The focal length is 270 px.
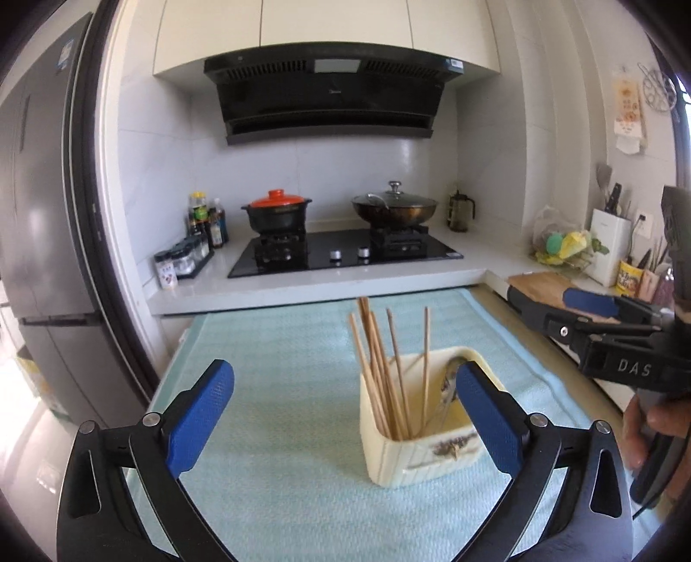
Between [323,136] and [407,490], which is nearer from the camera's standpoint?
[407,490]

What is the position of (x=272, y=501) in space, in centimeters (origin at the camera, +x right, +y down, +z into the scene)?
(-9.1, 27.4, 24.9)

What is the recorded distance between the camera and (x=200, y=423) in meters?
0.077

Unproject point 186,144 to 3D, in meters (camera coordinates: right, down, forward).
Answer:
(-0.671, -0.606, 0.877)

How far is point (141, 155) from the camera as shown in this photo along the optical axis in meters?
0.566

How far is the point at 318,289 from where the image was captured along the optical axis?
68.8 centimetres

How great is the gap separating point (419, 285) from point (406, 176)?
2.210 ft

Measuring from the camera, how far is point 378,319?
62.8 cm

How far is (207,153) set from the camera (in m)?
0.972

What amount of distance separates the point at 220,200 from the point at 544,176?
1.350 m

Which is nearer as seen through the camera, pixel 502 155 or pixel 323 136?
pixel 502 155

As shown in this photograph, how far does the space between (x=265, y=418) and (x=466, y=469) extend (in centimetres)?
31.4

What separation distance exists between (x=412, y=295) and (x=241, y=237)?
830 mm

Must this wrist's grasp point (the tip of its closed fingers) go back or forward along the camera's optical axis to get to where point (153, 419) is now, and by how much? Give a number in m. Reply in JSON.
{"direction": "back", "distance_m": 0.068}

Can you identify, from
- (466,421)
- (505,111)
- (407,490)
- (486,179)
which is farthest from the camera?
(486,179)

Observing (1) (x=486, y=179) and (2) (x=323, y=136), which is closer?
(1) (x=486, y=179)

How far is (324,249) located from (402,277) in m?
0.326

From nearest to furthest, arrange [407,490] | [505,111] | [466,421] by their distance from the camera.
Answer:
[407,490]
[466,421]
[505,111]

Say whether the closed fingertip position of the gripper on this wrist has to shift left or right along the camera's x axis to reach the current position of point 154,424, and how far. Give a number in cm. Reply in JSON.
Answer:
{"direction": "left", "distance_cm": 6.0}

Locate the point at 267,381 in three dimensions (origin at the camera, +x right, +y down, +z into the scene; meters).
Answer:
(-0.138, 0.174, 0.454)

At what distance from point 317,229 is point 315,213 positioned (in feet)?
0.251

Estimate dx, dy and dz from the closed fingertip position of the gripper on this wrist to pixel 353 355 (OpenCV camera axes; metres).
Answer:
(0.021, 0.103, 0.390)

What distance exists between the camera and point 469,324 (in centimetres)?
58.6

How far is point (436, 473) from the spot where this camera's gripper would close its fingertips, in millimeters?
268

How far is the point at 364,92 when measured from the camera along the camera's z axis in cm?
82.6

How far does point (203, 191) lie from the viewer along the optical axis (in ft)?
3.402

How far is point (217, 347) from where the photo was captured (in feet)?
1.773
